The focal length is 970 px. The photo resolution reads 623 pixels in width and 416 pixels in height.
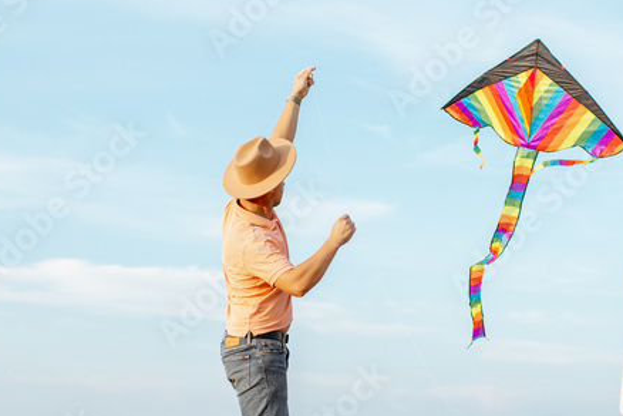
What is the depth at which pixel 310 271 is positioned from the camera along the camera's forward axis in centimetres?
460

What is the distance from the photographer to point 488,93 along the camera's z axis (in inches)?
261

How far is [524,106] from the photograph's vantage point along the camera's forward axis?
21.6ft

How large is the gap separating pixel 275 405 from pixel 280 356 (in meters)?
0.24

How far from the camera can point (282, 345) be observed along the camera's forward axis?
16.2 feet

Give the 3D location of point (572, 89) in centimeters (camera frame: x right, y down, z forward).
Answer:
(173, -78, 637)

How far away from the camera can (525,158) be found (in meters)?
6.53

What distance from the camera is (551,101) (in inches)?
255

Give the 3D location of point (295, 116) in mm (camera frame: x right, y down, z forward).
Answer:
(-87, -516, 5549)

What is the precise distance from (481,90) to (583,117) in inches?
28.3

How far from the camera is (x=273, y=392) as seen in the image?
4.85 metres

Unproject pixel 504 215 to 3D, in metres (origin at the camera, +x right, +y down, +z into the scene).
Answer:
(1.29, 0.05, 6.42)

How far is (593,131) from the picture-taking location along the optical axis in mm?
6392

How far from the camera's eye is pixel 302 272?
462 centimetres
